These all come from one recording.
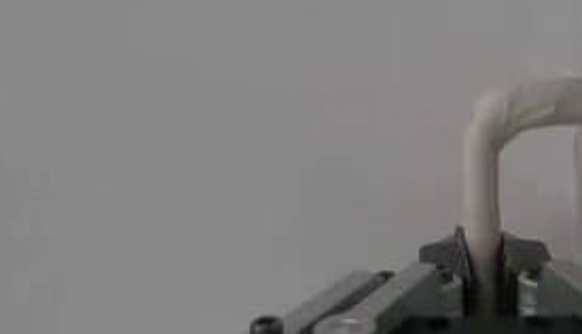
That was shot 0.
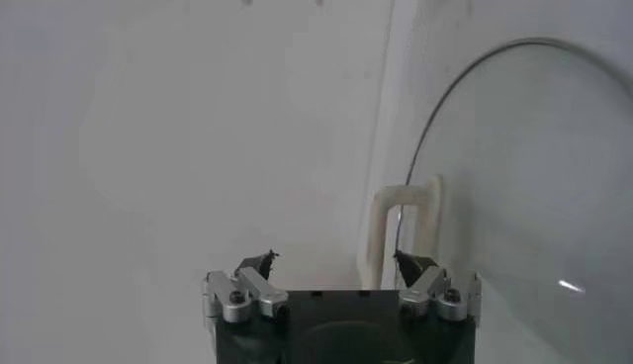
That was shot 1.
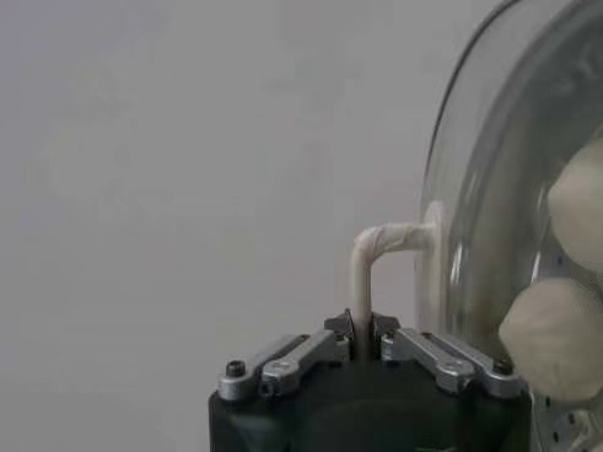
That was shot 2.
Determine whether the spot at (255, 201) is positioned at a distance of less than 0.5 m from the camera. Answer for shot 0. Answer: no
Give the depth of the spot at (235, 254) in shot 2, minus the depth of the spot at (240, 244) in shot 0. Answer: -0.089 m
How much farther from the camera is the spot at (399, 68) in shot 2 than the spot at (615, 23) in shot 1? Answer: 0.413 m
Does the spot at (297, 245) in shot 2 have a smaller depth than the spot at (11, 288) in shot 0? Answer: yes
